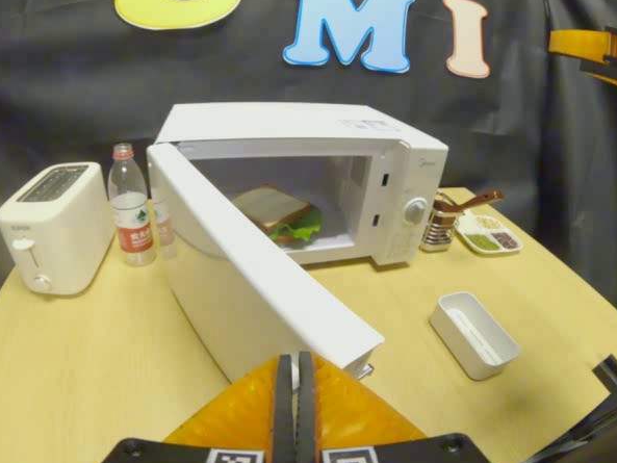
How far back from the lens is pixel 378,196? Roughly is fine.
Roughly 55 centimetres.
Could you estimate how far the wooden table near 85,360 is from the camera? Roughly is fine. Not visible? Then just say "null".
About 35 centimetres from the camera.
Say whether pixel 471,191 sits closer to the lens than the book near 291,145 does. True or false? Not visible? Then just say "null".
null
